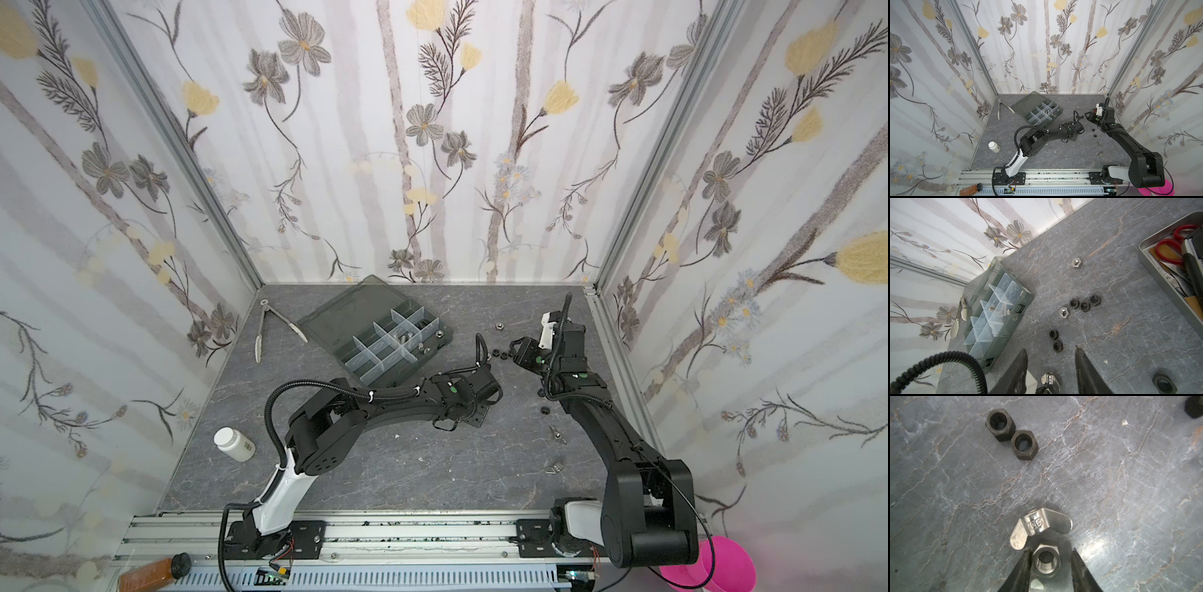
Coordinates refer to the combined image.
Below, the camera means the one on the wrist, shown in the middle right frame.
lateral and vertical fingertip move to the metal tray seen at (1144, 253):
6 in right, then 2 in up
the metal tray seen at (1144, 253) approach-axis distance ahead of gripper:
5 in
